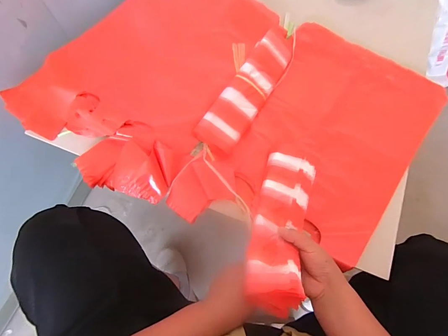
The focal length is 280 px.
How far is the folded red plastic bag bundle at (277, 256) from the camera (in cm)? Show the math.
Endpoints: (287, 154), (274, 315)
Real size ≈ 26.0 cm
Apparent size = sqrt((287 - 274)^2 + (315 - 154)^2) = 162 px
Distance = focal length * real size / apparent size = 280 * 26.0 / 162 = 44.9 cm
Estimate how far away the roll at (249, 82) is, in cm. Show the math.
Endpoints: (286, 32), (205, 143)
Real size ≈ 29.7 cm
Apparent size = sqrt((286 - 205)^2 + (143 - 32)^2) = 137 px
Distance = focal length * real size / apparent size = 280 * 29.7 / 137 = 60.7 cm
